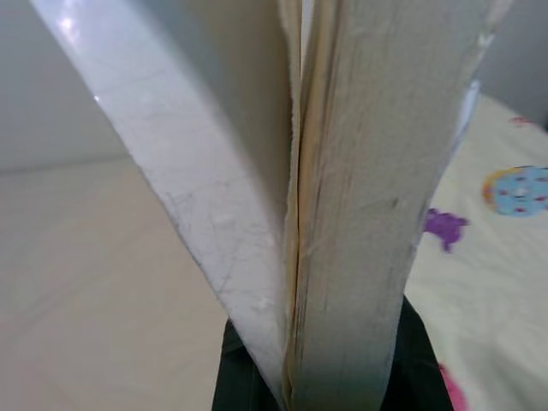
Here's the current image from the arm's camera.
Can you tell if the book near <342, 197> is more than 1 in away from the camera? Yes.
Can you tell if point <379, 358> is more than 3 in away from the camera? No.
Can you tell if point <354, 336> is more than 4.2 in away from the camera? No.
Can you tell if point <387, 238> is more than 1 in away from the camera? Yes.
